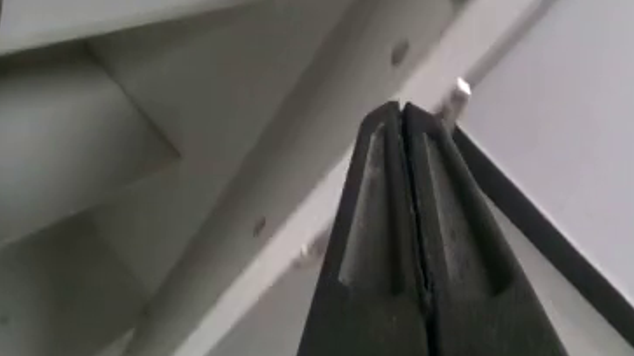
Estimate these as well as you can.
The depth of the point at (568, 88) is 89 cm.
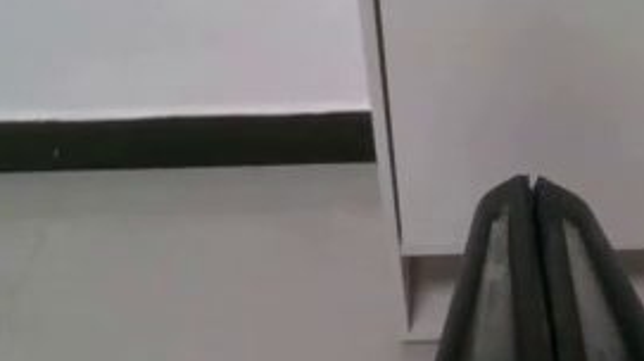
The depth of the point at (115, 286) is 77 cm.
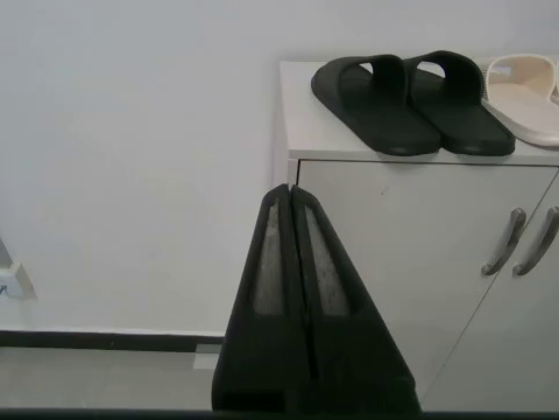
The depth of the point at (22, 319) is 81 cm.
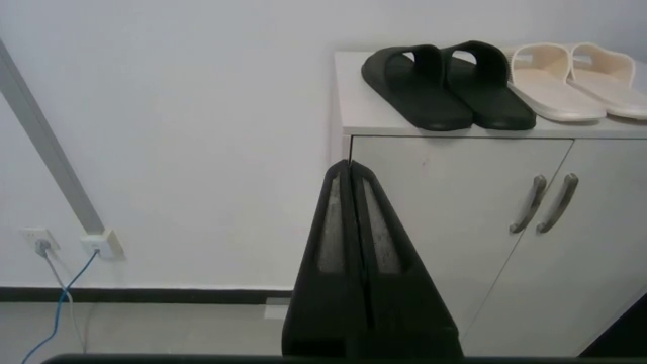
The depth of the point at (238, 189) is 68 cm.
